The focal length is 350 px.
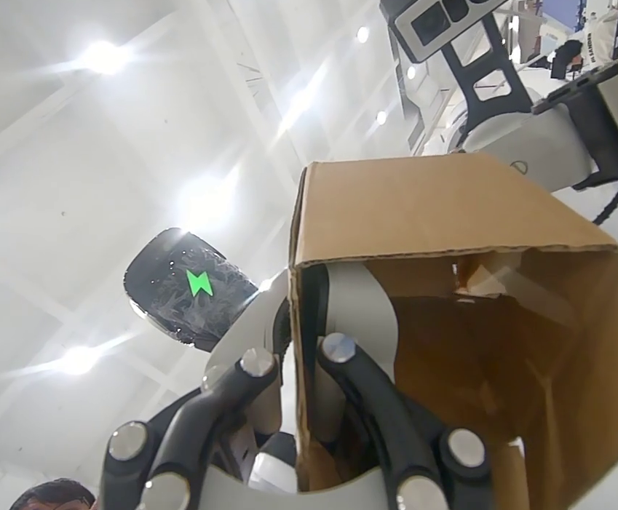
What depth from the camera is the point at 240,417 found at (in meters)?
0.078

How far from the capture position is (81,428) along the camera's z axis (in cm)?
349.6

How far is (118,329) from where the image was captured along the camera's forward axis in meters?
3.459

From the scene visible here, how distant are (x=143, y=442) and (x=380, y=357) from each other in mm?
60

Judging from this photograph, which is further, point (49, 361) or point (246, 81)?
point (246, 81)

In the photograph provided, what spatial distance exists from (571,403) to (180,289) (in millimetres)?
514

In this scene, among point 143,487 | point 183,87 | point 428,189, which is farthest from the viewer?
point 183,87

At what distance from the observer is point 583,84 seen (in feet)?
0.515

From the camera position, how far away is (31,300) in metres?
2.959

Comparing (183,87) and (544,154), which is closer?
(544,154)

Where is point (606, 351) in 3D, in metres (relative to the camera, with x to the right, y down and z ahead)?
(0.079, 0.025, 0.092)

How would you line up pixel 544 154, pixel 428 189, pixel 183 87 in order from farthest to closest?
pixel 183 87 → pixel 544 154 → pixel 428 189

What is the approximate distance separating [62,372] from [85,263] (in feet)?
3.877

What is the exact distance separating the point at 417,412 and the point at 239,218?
4106 mm

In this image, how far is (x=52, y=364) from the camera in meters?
3.205

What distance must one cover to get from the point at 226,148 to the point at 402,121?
310.3 cm

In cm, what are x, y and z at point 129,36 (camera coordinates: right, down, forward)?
(-159.9, -198.2, 299.5)

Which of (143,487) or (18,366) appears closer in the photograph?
(143,487)

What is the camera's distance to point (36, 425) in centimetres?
323.5

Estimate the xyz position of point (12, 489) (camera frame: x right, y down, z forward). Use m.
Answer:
(-3.157, 2.516, 3.241)

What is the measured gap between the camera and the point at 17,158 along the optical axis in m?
2.668

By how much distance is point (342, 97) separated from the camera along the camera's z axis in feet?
15.576

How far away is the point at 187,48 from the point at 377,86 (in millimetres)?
2833
